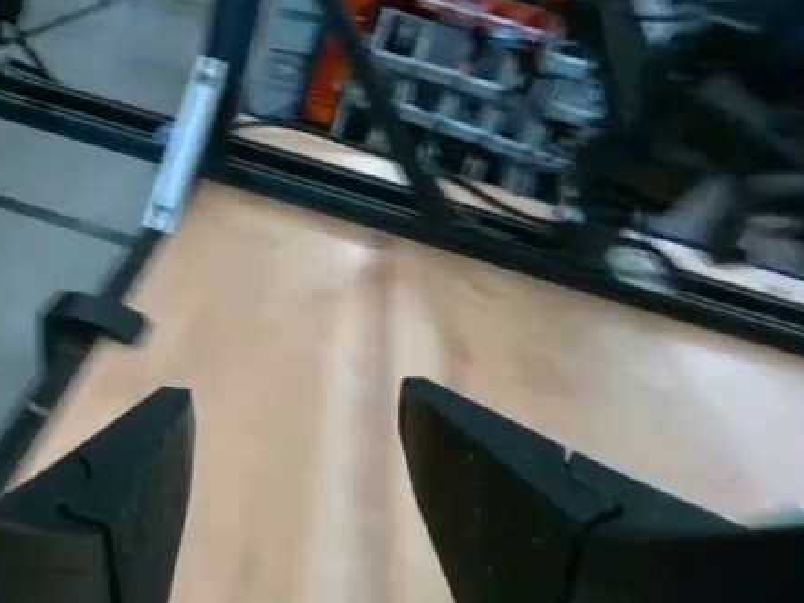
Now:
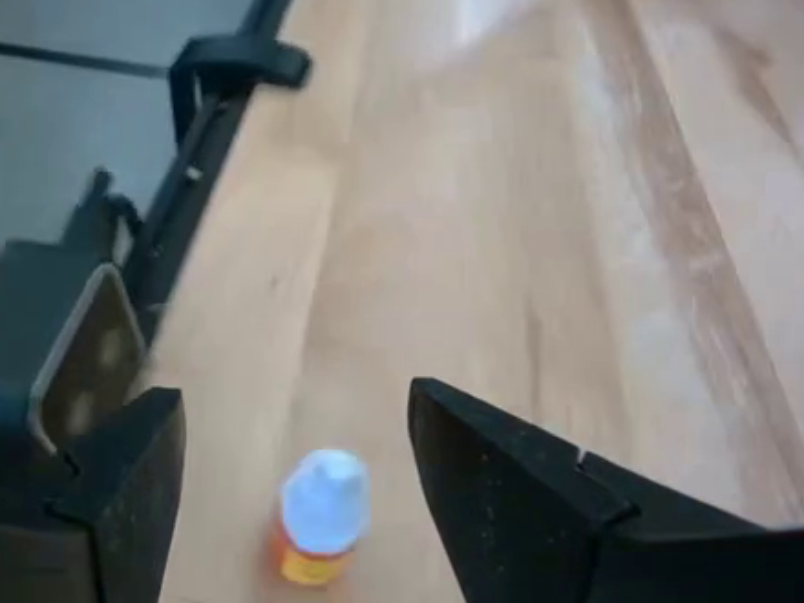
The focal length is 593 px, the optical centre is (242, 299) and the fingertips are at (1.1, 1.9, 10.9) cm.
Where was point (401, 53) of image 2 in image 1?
[221, 324]
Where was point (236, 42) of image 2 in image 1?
[94, 303]
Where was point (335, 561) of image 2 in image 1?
out of view
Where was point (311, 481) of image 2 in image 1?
out of view
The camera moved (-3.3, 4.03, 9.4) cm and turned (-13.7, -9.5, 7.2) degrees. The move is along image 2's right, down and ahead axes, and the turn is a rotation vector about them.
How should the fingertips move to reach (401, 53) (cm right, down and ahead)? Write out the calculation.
Match in image 1: (221, 324)
Lens distortion: small
Without the rotation = (221, 324) rotated by (13.7, 9.5, -7.2) degrees = (315, 177)
Disparity in y = 177 - 53 = 124 px
Pixels from centre = 177 - 299 = -122 px
Depth = (focal length · move down - pixels from centre · move ahead) / disparity = (593 · 4.03 - (-122) · 9.4) / 124 = (2389.79 - (-1146.8)) / 124 = 3536.59 / 124 = 28.5 cm
Right of the camera = (x - centre x) · depth / focal length = (401 - 242) · 28.5 / 593 = 7.6 cm
Down from the camera = (y - centre y) · depth / focal length = (53 - 299) · 28.5 / 593 = -11.8 cm
From the fingertips = (right, down, depth) - fingertips = (7.6, -11.8, 28.5) - (1.1, 1.9, 10.9) = (6.5, -13.7, 17.6) cm
Between the fingers? no
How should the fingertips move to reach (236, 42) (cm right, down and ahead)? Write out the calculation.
Match in image 1: (94, 303)
Lens distortion: small
Without the rotation = (94, 303) rotated by (13.7, 9.5, -7.2) degrees = (186, 173)
Disparity in y = 173 - 42 = 131 px
Pixels from centre = 173 - 299 = -126 px
Depth = (focal length · move down - pixels from centre · move ahead) / disparity = (593 · 4.03 - (-126) · 9.4) / 131 = (2389.79 - (-1184.4)) / 131 = 3574.19 / 131 = 27.3 cm
Right of the camera = (x - centre x) · depth / focal length = (236 - 242) · 27.3 / 593 = -0.3 cm
Down from the camera = (y - centre y) · depth / focal length = (42 - 299) · 27.3 / 593 = -11.8 cm
From the fingertips = (right, down, depth) - fingertips = (-0.3, -11.8, 27.3) - (1.1, 1.9, 10.9) = (-1.4, -13.7, 16.4) cm
Between the fingers? no
